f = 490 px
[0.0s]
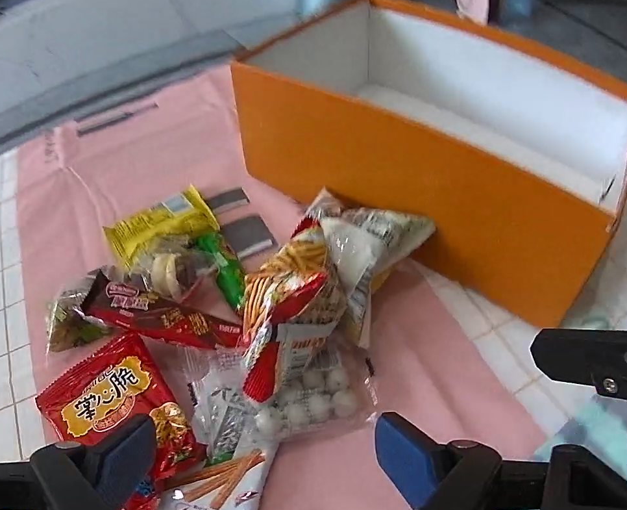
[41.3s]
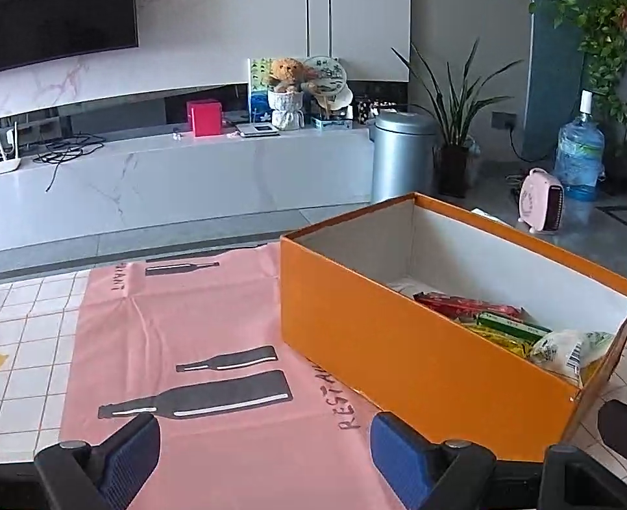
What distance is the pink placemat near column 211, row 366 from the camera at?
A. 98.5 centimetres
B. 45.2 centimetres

B

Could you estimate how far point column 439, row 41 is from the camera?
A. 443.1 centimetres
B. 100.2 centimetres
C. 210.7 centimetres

C

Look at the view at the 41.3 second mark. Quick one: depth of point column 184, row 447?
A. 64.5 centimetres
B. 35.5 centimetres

B

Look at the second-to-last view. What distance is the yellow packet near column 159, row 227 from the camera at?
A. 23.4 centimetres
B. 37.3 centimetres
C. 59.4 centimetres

B

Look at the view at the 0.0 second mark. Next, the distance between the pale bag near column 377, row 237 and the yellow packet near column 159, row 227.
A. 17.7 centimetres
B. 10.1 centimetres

A

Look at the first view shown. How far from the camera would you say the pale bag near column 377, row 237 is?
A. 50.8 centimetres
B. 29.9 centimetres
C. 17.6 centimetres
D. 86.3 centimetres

B

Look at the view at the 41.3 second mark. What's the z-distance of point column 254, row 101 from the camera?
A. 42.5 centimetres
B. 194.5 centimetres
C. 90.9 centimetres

B

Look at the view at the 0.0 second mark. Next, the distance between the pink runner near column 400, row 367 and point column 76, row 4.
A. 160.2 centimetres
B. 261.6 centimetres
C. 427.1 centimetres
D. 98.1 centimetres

A

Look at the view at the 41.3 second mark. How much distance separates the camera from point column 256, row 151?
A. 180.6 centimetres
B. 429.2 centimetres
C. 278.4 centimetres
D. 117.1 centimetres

A

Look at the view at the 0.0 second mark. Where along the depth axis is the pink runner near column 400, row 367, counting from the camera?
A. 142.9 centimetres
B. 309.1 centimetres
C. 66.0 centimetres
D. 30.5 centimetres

D

